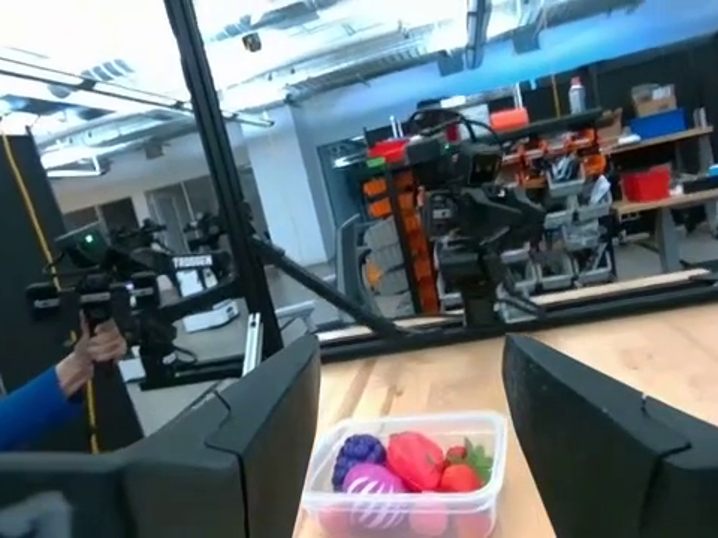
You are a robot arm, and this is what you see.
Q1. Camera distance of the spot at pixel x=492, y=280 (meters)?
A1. 0.738

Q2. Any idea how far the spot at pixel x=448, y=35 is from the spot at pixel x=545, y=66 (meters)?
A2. 0.883

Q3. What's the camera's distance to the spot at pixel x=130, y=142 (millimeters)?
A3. 4603

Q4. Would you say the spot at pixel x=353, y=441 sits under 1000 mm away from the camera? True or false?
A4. True

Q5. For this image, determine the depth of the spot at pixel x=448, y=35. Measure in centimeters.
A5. 421.2

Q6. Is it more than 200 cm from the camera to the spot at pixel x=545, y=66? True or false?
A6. True

